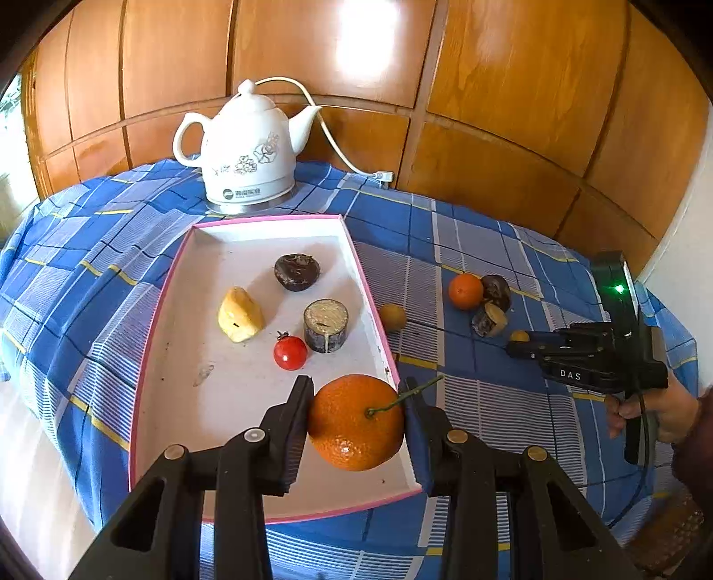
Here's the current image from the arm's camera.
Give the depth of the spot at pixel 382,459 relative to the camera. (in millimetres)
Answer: 91
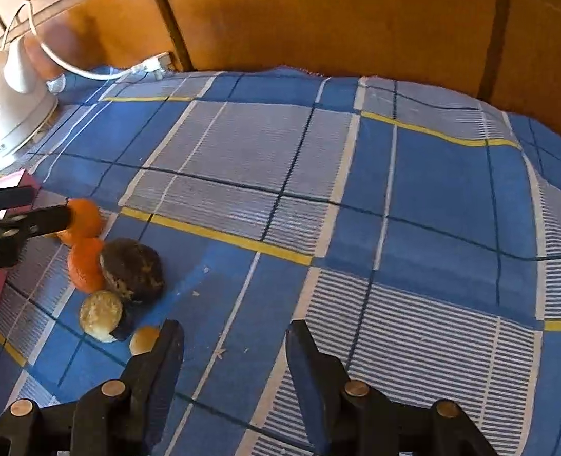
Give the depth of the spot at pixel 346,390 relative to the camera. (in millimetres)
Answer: 78
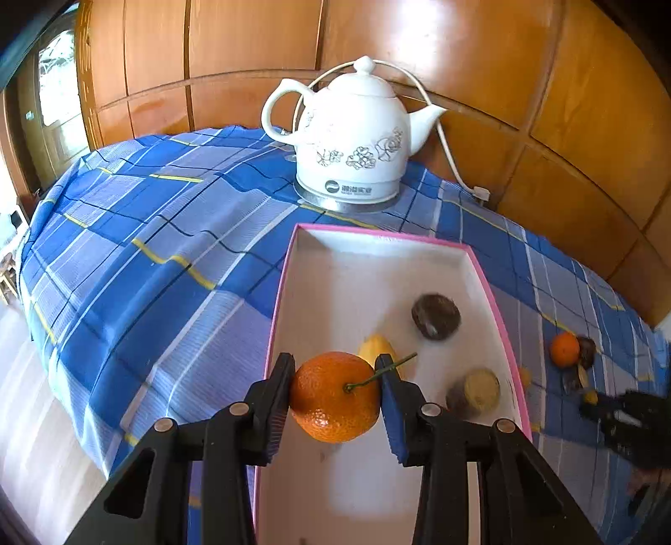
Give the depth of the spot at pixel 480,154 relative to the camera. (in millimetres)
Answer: 355
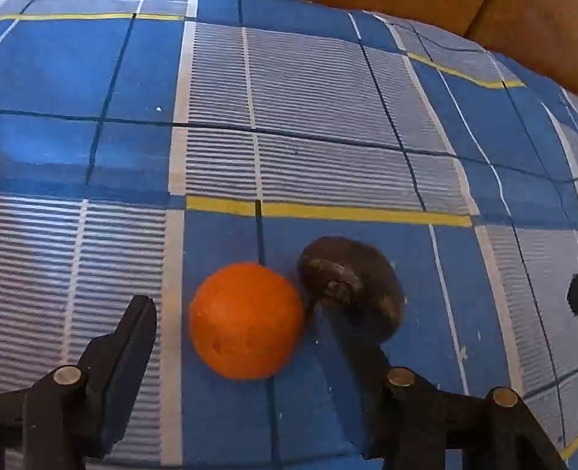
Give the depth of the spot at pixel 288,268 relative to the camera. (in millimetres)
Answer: 158
